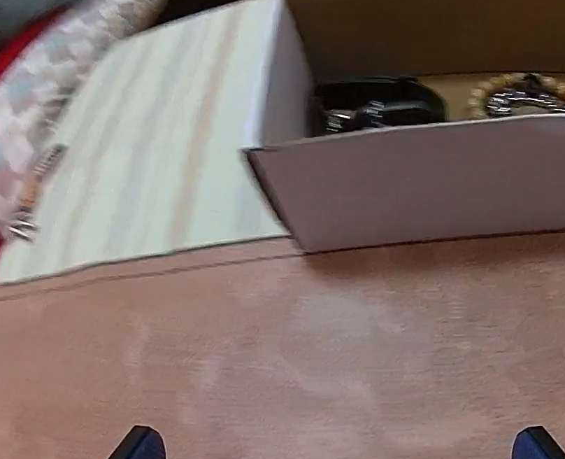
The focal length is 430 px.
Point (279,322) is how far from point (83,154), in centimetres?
22.2
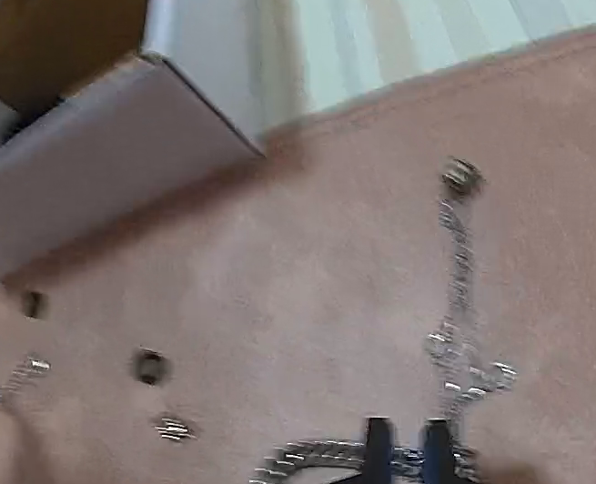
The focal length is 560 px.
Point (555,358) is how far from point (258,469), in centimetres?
10.5
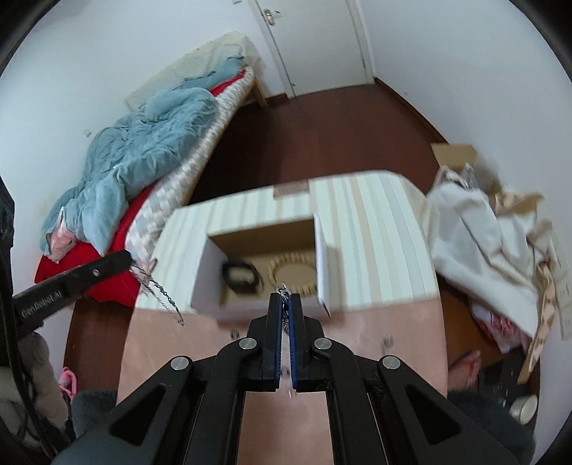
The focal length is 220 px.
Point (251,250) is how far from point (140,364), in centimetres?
32.3
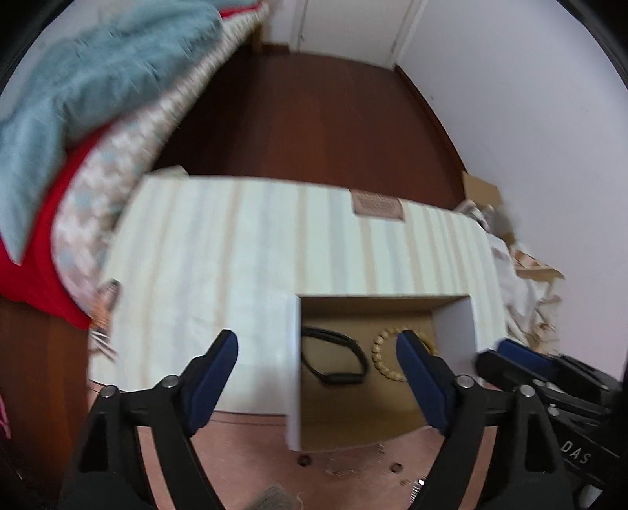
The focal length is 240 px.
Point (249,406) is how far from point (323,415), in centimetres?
7.4
